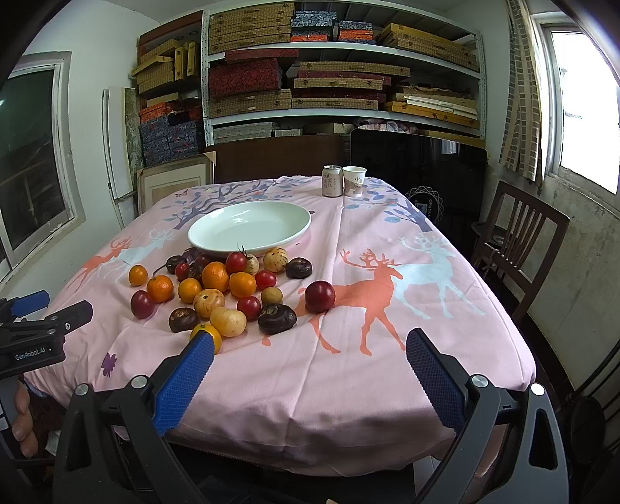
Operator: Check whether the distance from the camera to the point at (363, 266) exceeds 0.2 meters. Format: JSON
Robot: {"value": true}
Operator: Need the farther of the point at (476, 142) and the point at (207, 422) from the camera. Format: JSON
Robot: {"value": "point at (476, 142)"}
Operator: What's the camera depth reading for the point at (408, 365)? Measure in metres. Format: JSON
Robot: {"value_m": 0.22}
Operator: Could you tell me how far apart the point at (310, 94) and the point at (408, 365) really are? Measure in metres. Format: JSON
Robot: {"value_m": 1.51}
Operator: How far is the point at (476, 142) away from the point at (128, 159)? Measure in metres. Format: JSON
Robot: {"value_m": 2.47}
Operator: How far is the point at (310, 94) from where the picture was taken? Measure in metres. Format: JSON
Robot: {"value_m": 1.20}
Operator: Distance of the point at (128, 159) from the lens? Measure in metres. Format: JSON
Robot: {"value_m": 1.24}
